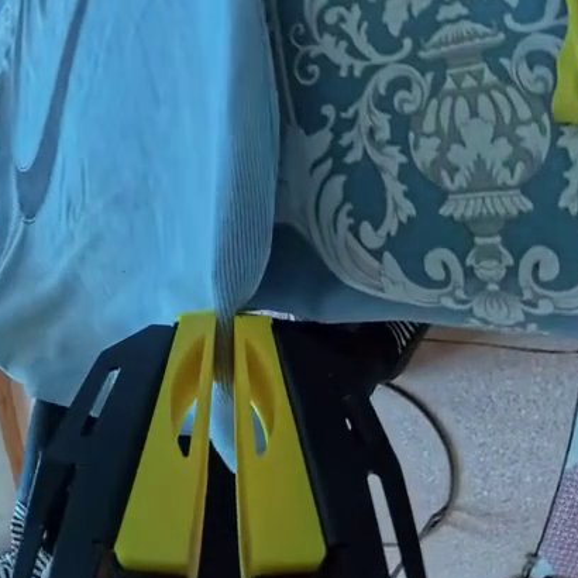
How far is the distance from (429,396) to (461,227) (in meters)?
0.808

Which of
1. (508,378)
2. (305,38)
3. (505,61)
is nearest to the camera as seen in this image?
(505,61)

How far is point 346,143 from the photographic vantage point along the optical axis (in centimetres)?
27.4

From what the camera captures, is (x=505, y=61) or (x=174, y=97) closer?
(x=505, y=61)

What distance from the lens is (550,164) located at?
197 mm

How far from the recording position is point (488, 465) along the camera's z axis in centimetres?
84.9

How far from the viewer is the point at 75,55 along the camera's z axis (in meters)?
0.518

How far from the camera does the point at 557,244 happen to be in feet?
0.656

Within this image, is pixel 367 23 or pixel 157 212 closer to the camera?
pixel 367 23

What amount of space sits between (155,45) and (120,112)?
0.100 m

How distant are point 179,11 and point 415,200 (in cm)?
33.5

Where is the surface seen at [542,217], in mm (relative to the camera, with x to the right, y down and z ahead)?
(146, -43, 203)

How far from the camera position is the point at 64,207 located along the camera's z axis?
0.562 m

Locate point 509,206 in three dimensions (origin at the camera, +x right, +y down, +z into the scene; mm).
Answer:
(131, -50, 214)

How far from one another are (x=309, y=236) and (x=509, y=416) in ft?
2.602

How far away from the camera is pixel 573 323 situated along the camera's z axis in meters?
0.222

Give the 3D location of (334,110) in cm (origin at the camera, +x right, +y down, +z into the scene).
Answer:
(3.6, -13.1, 27.7)

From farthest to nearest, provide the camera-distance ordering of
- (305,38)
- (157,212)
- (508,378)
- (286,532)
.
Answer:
(508,378) > (157,212) > (305,38) > (286,532)

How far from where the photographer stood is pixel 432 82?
23.5 cm

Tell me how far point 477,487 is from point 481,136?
3.094ft

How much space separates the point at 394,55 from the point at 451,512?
1064 mm

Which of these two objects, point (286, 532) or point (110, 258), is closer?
point (286, 532)

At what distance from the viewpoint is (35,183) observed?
0.644 metres
